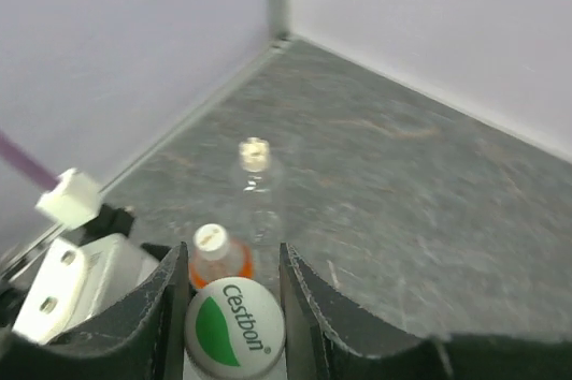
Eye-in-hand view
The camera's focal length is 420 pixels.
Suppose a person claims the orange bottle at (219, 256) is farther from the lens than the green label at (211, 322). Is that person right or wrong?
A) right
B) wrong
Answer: A)
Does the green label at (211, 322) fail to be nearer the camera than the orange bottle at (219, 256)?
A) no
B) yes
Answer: A)
